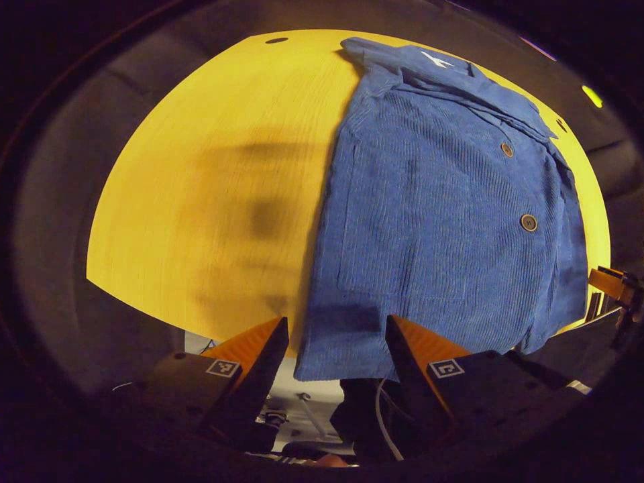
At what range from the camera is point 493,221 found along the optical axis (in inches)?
5.79

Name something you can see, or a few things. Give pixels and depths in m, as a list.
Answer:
- yellow table [208, 202]: 0.157 m
- blue shirt [443, 215]: 0.148 m

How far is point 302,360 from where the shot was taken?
0.133 meters

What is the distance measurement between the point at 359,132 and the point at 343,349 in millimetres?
196

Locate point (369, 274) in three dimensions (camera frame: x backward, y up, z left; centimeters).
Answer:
(-14.2, -2.6, -3.2)

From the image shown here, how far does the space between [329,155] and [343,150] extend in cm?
1.2

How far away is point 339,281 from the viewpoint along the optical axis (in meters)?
0.141

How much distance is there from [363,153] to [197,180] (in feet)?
0.471

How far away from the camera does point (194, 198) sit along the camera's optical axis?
158 mm

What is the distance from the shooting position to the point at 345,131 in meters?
0.158

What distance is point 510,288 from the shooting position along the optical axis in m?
0.133

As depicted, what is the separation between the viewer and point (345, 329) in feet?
0.451

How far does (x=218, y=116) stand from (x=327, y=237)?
189mm

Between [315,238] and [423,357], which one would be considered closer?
[423,357]

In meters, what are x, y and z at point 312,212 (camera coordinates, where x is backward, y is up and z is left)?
(-0.155, 0.024, 0.007)

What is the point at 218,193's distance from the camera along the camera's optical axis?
0.517ft
